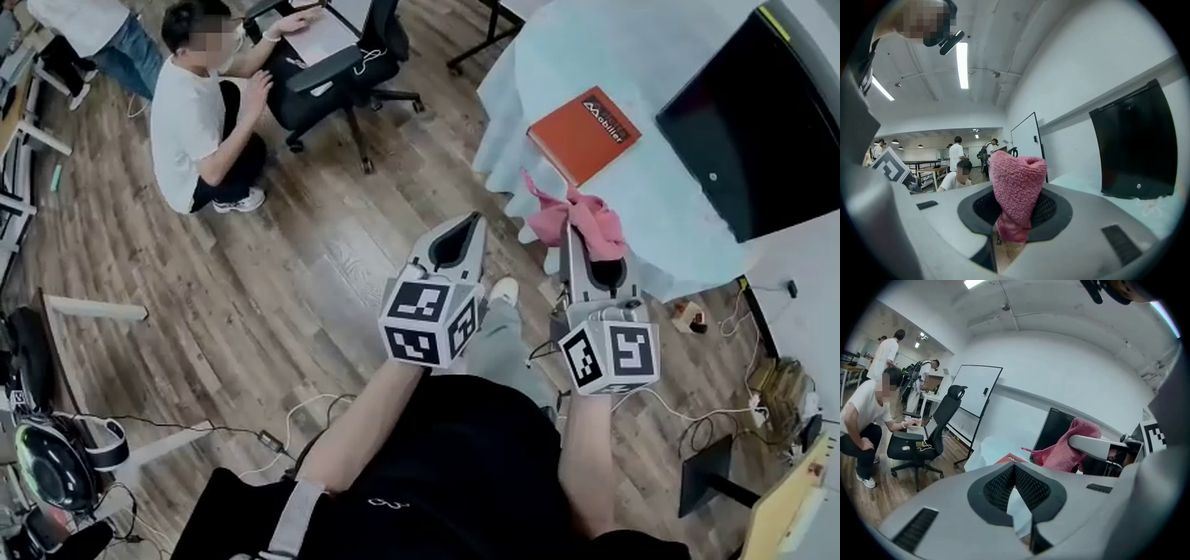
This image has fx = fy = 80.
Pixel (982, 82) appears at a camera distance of 2.2 meters.
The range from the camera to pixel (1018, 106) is 2.3 meters.
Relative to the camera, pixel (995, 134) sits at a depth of 4.4 meters.
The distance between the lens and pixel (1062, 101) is 1.0 meters.
